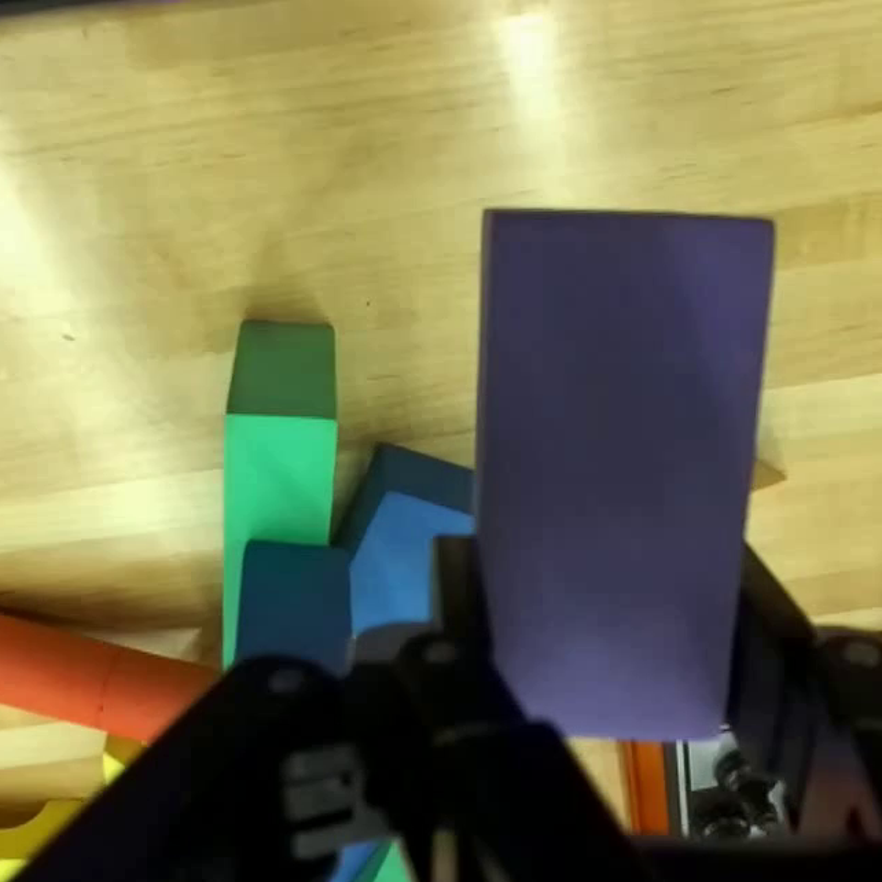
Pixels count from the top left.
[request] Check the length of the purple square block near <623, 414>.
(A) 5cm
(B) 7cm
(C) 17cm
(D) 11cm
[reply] B
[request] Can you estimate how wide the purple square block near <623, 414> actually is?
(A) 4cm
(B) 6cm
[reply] A
